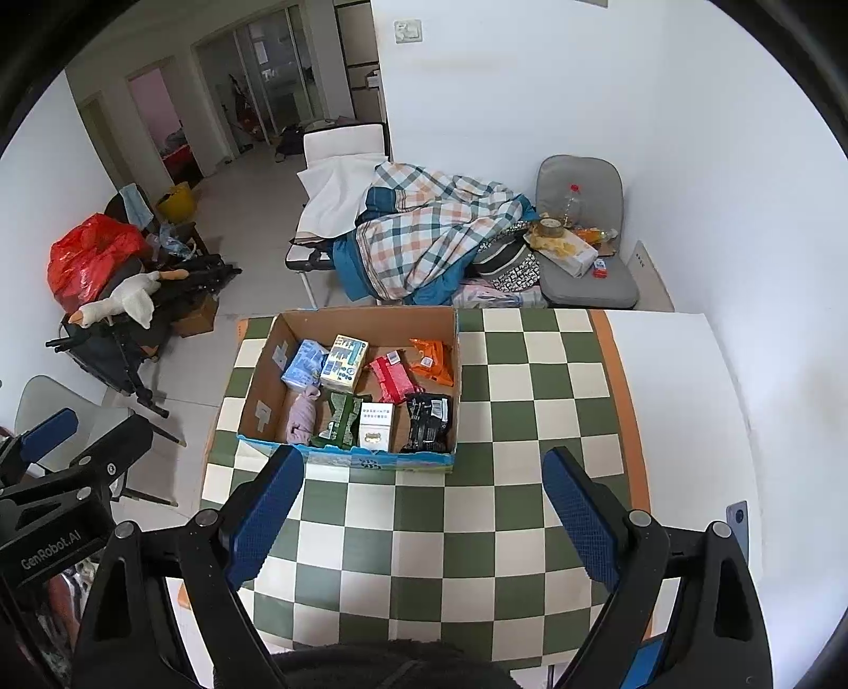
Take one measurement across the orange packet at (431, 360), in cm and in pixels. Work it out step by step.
Physical span ≈ 6.8 cm
Edge pixels: (431, 379), (432, 340)
Span in the image = √((432 - 431)² + (379 - 340)²) = 39 px
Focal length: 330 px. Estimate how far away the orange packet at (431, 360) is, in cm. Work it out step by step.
Depth = focal length · physical span / span in the image = 330 · 6.8 / 39 = 57.5 cm
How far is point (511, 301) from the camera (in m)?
1.222
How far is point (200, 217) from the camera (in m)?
2.682
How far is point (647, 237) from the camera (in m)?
0.976
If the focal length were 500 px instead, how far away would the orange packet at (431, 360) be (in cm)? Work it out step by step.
Depth = focal length · physical span / span in the image = 500 · 6.8 / 39 = 87.2 cm
